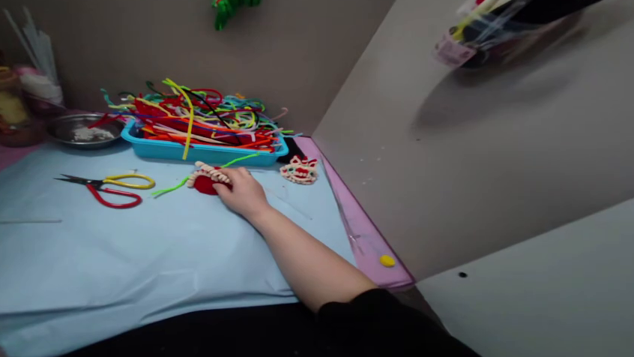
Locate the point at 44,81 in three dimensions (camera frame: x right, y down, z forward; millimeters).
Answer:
(-553, -268, 354)

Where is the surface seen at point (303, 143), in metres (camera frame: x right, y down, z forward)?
(-0.045, -0.149, 0.757)

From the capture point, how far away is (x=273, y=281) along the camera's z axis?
0.342 meters

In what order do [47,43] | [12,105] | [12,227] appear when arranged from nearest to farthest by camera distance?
[12,227] → [12,105] → [47,43]

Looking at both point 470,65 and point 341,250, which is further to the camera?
point 341,250

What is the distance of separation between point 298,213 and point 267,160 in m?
0.198

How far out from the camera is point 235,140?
1.689 ft

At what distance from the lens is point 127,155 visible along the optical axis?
424mm

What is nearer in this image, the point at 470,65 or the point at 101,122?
the point at 470,65

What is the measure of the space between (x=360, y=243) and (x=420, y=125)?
0.307 m

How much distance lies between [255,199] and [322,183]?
25.2 cm

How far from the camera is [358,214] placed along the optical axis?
56.5 centimetres

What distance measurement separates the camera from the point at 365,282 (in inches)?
13.14

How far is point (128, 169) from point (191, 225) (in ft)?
0.720

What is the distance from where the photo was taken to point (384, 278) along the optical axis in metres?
0.446

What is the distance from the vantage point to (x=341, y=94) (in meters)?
0.686

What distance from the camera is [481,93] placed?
0.404 m

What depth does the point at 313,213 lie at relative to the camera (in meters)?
0.504

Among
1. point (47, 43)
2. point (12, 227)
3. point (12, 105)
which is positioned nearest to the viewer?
point (12, 227)

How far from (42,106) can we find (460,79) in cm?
82.5

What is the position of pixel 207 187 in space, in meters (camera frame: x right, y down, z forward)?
(-0.207, 0.022, 0.413)

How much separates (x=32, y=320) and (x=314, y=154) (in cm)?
67.7

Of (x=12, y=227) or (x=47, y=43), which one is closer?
(x=12, y=227)
